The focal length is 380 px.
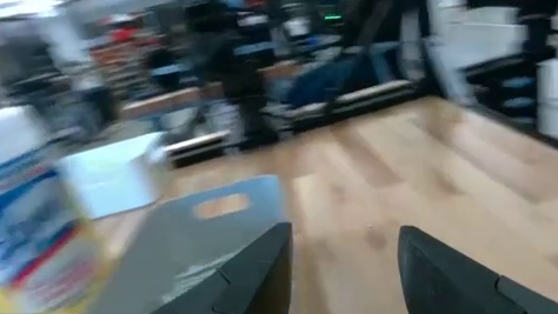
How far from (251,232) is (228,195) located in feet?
0.15

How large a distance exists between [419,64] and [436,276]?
73.4cm

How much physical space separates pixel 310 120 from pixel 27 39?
408.1 centimetres

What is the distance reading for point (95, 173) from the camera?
750 millimetres

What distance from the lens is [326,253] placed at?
37.4cm

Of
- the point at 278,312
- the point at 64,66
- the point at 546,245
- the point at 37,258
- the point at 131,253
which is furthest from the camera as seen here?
the point at 64,66

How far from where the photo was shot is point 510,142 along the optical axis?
0.46m

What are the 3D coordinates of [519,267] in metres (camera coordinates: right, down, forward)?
(0.190, 0.087, 0.277)

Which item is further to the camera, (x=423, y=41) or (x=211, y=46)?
(x=423, y=41)

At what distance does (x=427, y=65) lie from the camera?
732 mm

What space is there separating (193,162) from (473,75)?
0.59 m

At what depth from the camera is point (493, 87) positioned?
74.7cm

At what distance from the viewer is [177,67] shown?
569 millimetres

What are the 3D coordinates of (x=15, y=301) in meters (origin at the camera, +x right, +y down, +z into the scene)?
(-0.203, 0.113, 0.310)

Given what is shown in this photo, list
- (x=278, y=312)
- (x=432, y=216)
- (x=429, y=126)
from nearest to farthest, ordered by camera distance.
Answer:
1. (x=278, y=312)
2. (x=432, y=216)
3. (x=429, y=126)

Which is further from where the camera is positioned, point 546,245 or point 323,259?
point 323,259

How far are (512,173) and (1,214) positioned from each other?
18.56 inches

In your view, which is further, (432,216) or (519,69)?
(519,69)

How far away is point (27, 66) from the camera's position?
392.4cm

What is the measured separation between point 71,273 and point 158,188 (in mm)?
335

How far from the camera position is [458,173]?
1.418 feet

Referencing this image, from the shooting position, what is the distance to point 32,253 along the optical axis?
30.8 cm

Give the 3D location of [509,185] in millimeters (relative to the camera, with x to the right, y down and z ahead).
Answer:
(243, 29, 378)
